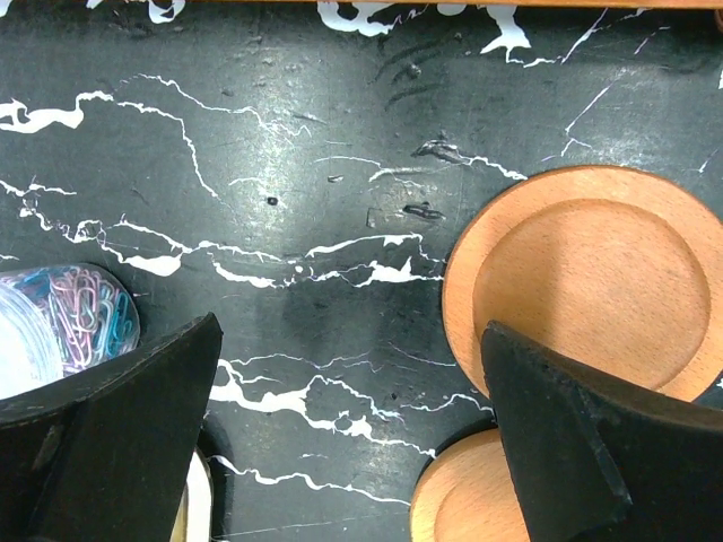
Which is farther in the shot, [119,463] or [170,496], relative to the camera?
[170,496]

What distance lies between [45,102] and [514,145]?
0.19 metres

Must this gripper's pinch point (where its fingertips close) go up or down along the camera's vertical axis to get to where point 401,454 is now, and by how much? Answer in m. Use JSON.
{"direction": "down", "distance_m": 0.053}

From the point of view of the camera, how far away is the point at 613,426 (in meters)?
0.07

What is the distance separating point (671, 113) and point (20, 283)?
0.735ft

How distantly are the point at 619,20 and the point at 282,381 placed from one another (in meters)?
0.17

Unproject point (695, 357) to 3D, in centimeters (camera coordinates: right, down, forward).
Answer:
(10.8, 2.6, 13.8)

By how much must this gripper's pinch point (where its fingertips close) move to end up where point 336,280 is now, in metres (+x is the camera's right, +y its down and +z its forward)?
(-0.005, -0.016, 0.020)

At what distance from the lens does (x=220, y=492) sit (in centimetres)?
20.4

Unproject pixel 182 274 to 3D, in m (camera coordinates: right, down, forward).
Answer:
(-0.072, 0.000, 0.185)

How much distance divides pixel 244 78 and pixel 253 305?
0.09 metres

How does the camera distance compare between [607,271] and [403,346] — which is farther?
[403,346]

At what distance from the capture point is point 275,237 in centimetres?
17.2

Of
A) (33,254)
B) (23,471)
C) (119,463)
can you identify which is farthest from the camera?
(33,254)

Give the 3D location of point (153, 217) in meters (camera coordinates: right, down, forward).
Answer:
(-0.083, -0.024, 0.184)

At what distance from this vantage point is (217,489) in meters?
0.20

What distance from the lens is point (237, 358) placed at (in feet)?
0.61

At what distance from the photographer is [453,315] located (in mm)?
154

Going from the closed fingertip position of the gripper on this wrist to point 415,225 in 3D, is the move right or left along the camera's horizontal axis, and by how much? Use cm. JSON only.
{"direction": "right", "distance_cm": 2.4}

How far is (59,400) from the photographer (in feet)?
0.26

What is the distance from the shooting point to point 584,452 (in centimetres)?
8.2

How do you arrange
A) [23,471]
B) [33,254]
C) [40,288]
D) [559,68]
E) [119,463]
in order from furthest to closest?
[33,254]
[40,288]
[559,68]
[119,463]
[23,471]

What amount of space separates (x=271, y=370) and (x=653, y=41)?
0.17 metres

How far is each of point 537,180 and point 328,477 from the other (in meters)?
0.14

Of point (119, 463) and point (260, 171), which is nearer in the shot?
point (119, 463)

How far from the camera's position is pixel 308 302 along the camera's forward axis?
17.4 centimetres

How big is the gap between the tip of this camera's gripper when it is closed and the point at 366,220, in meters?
0.04
